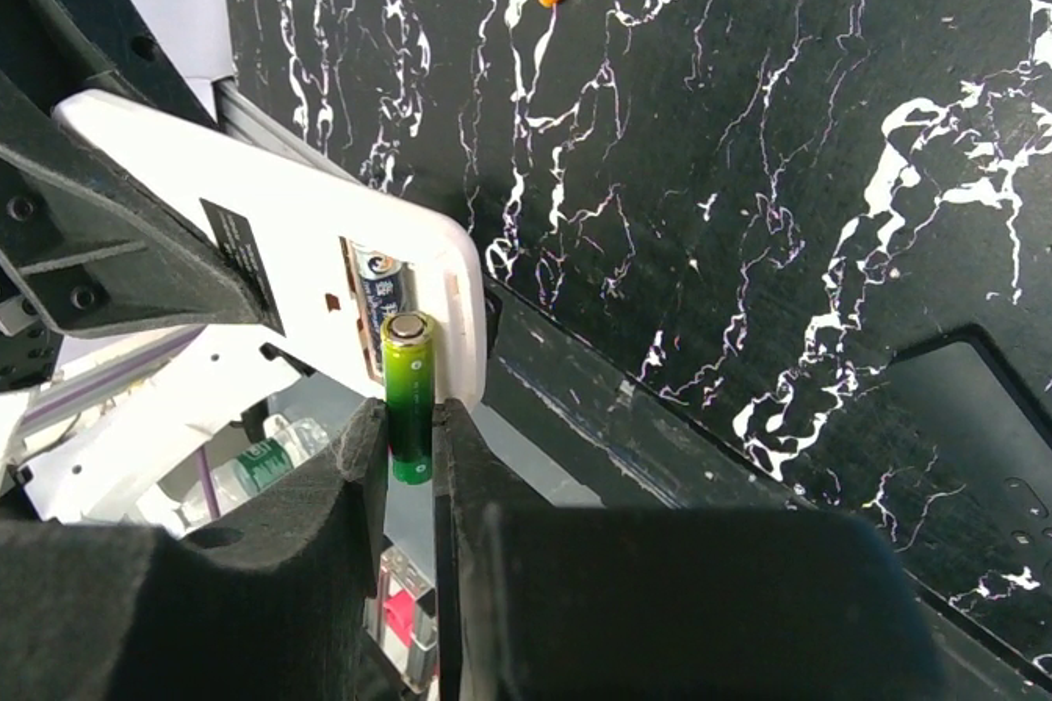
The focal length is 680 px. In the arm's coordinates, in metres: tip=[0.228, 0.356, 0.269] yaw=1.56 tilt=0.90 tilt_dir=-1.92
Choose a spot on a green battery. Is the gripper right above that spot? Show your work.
Green battery: pixel (407, 329)
Going straight down, the gripper lands at: (873, 153)
Offset right in the picture ≈ 0.006 m (as if seen from straight overhead; perspective puts the point's pixel left of the landing spot)
Offset up in the picture ≈ 0.026 m (as if seen from straight overhead; perspective puts the point's pixel below the landing spot)
Picture right, in the arm's axes = (cos(yaw), sin(yaw)) = (cos(1.56), sin(1.56)) = (0.011, 1.000)
Picture up, in the arm's axes = (-sin(yaw), cos(yaw)) = (-1.000, 0.011)
Move = offset right × picture right + offset up × picture up = 0.006 × (0.011, 1.000) + 0.026 × (-1.000, 0.011) = (-0.026, 0.006) m
Goal = tip + move = (0.228, 0.356) + (-0.026, 0.006) = (0.202, 0.362) m
Distance to move = √((-0.026)² + 0.006²) = 0.027 m
Lined up (within 0.02 m)? 0.027 ≥ 0.02, so no
